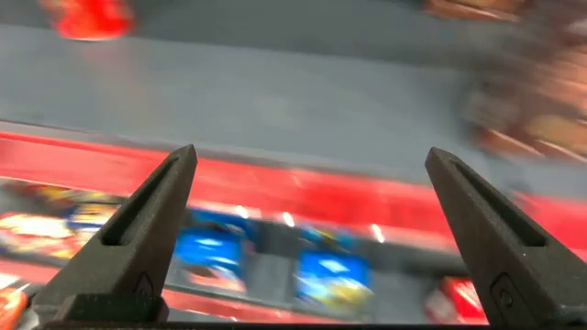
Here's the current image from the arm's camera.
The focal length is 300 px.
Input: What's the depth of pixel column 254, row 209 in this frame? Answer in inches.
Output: 8.7 inches
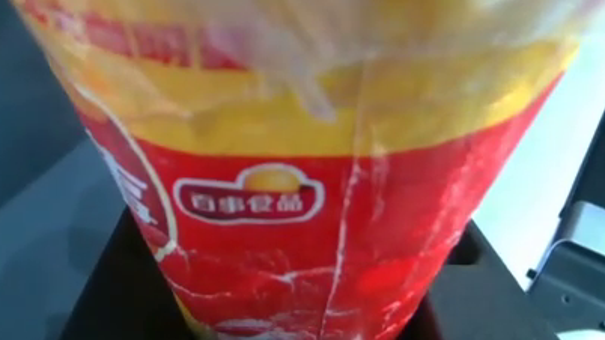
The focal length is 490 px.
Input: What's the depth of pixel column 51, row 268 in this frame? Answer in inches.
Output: 10.3 inches
